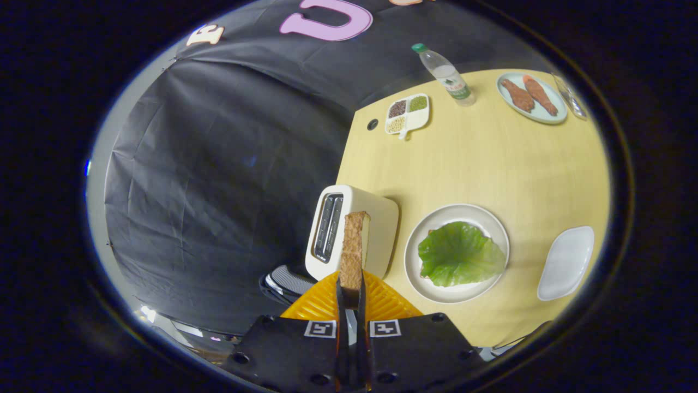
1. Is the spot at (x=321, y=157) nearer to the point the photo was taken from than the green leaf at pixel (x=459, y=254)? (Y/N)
N
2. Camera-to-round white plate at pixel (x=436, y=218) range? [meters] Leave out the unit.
0.334
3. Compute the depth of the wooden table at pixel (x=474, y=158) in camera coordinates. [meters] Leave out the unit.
0.311
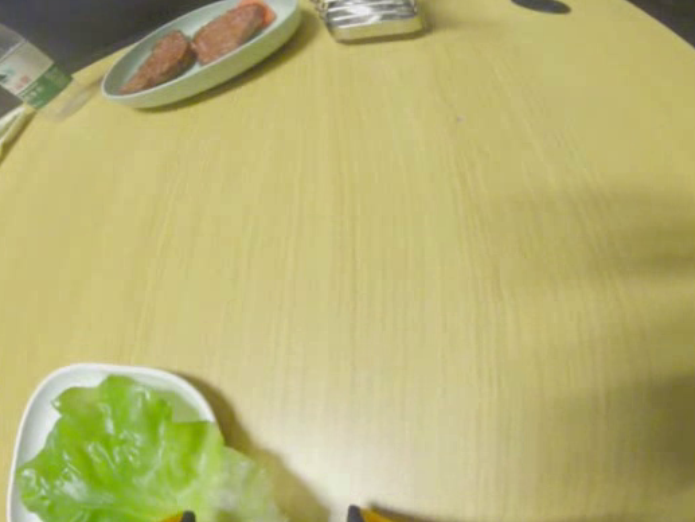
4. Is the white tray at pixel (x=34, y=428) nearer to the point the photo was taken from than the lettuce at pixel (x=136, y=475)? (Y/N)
N
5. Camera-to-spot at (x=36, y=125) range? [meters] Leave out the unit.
0.471
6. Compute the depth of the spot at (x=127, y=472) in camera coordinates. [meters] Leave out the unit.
0.135
